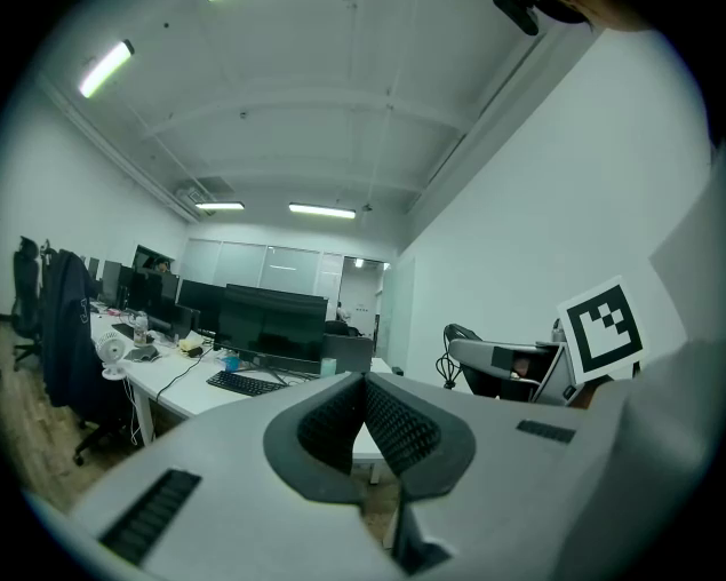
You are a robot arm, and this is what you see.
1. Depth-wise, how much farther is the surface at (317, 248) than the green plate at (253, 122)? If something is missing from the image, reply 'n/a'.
n/a
